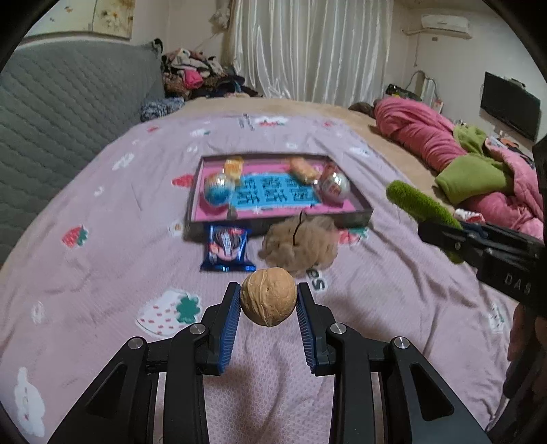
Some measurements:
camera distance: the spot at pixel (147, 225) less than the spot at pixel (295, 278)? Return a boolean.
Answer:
False
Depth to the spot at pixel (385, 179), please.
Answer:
48.1 cm
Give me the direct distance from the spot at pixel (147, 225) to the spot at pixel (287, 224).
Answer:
22.4 cm
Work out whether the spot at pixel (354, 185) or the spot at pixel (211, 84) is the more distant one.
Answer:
The spot at pixel (211, 84)
